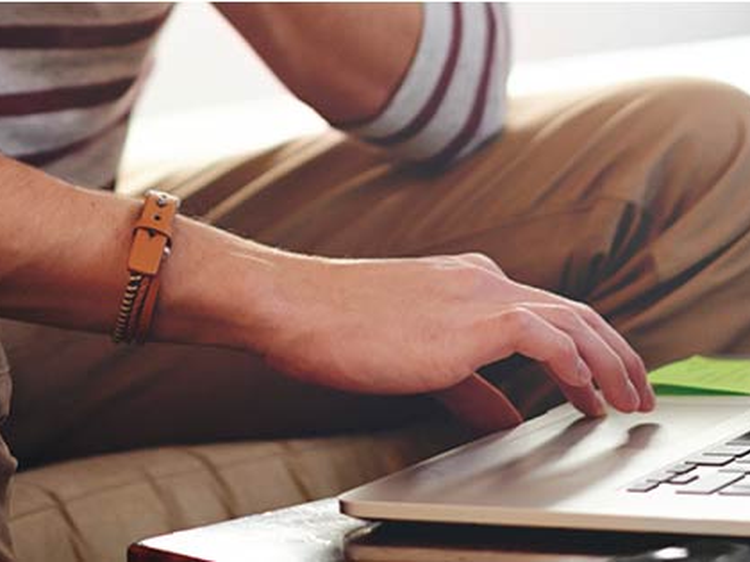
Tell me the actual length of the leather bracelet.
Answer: 0.2 ft.
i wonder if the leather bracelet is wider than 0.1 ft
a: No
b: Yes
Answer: a: No
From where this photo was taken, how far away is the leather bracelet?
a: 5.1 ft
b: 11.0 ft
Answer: a: 5.1 ft
